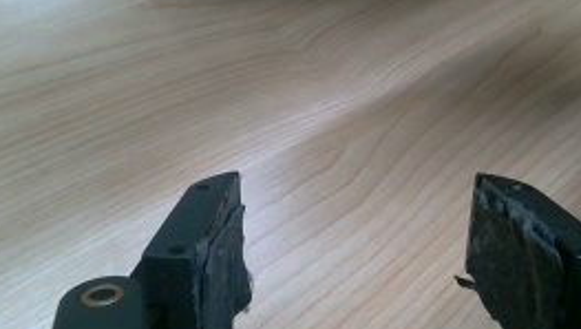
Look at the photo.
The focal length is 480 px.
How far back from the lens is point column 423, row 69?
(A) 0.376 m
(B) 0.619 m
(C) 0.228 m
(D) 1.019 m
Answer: C
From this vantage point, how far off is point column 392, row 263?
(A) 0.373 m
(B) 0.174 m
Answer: B
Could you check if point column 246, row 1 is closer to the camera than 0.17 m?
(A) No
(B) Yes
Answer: A
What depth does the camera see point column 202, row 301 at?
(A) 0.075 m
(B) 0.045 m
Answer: A
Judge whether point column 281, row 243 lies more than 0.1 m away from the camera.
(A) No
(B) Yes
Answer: B
